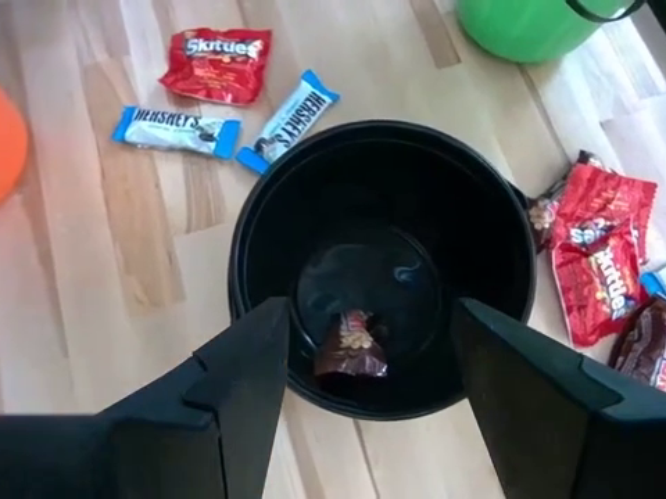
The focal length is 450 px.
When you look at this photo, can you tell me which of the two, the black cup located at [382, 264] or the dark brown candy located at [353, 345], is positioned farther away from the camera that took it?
the black cup
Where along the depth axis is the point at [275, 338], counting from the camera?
about 8.8 cm
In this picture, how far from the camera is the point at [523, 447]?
about 7.5 cm
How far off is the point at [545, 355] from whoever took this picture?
about 7.4 cm
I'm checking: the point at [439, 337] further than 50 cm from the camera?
no
